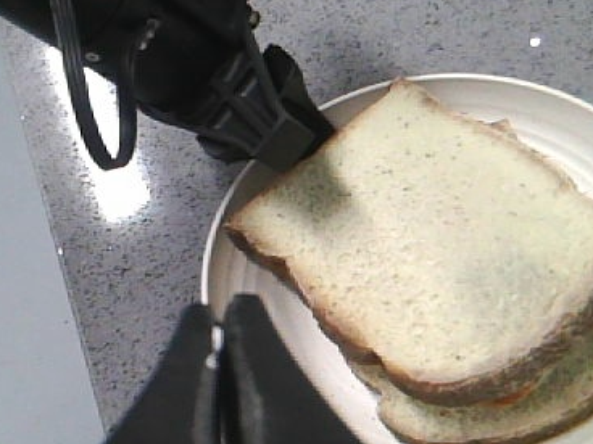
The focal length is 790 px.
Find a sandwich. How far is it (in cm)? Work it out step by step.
Position in the image: (440, 250)
Edges: (343, 129), (582, 418)
Span in the image = sqrt((582 - 343)^2 + (418 - 129)^2) = 375 px
Actual span ≈ 14.6 cm
Depth = focal length * actual span / span in the image = 790 * 14.6 / 375 = 30.8 cm
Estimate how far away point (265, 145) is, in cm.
32.3
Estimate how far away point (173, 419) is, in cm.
8.1
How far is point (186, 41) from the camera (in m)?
0.319
